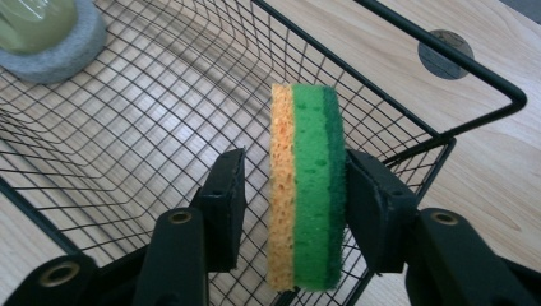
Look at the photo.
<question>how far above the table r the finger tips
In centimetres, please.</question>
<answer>8.7</answer>
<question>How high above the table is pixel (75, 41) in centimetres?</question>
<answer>2.0</answer>
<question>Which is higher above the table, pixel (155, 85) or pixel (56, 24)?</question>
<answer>pixel (56, 24)</answer>
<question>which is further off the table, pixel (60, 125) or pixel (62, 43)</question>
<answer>pixel (62, 43)</answer>
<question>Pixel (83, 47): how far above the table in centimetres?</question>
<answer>1.6</answer>
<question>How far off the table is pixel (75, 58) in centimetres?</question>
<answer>1.5</answer>
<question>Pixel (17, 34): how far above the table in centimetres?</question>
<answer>3.3</answer>
